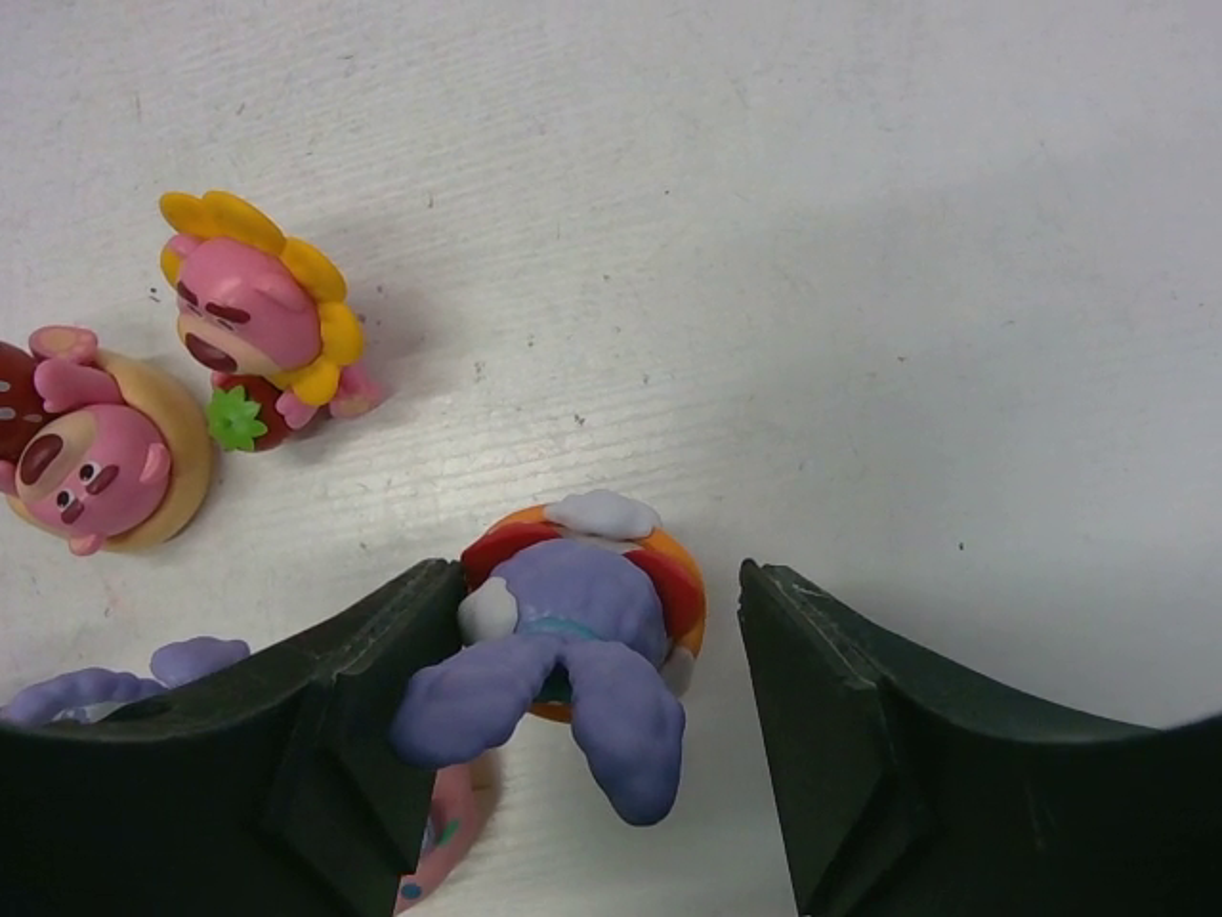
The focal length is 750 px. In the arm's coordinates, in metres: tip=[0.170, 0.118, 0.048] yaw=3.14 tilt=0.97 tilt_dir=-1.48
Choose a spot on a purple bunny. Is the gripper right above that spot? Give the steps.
Purple bunny: at (583, 640)
Where the gripper would land: (592, 550)
Gap right in the image ≈ 0.004 m
Gap up in the image ≈ -0.013 m
Image right, in the arm's axes = (cos(yaw), sin(yaw)) = (cos(3.14), sin(3.14)) = (-1.000, 0.002)
Image up, in the arm's axes = (-sin(yaw), cos(yaw)) = (-0.002, -1.000)
Move = gap right × image right + gap up × image up = 0.004 × (-1.000, 0.002) + (-0.013) × (-0.002, -1.000) = (-0.004, 0.013) m
Goal = tip + move = (0.170, 0.118) + (-0.004, 0.013) = (0.166, 0.131) m
Length of the move = √((-0.004)² + 0.013²) = 0.014 m
Lined up (within 0.02 m)? 0.014 < 0.02, so yes
